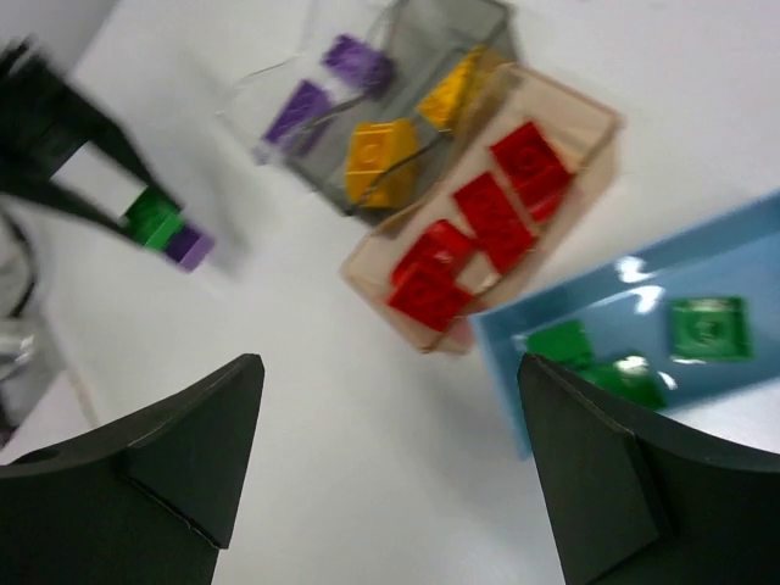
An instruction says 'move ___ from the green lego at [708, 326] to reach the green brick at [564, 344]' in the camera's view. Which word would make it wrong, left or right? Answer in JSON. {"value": "right"}
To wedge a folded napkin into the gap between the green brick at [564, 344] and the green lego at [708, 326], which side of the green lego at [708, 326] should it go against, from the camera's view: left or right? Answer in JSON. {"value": "left"}
